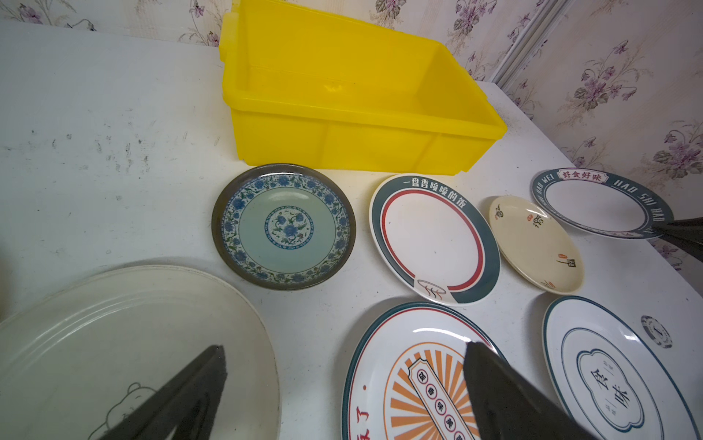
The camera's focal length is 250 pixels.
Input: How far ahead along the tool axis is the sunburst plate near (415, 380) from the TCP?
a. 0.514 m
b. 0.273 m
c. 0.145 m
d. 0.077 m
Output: d
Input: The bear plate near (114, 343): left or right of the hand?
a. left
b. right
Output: a
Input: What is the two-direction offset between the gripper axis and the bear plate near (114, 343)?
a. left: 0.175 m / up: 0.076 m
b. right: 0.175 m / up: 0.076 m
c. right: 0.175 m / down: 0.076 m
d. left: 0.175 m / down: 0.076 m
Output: d
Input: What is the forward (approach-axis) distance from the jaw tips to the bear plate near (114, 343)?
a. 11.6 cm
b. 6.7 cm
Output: b
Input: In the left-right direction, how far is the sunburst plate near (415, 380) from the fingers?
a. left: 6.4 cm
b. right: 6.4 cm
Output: b
